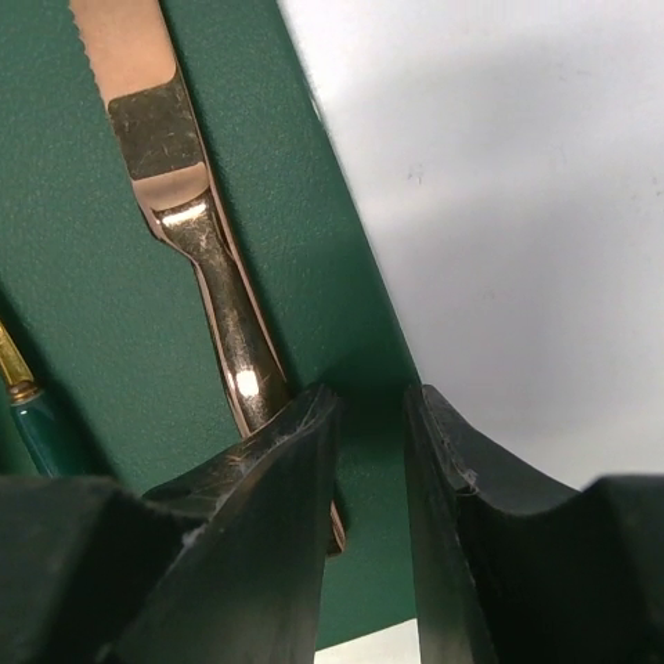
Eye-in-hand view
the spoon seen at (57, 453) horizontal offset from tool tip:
Left: 3.3 in.
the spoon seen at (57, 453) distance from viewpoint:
5.7 in.
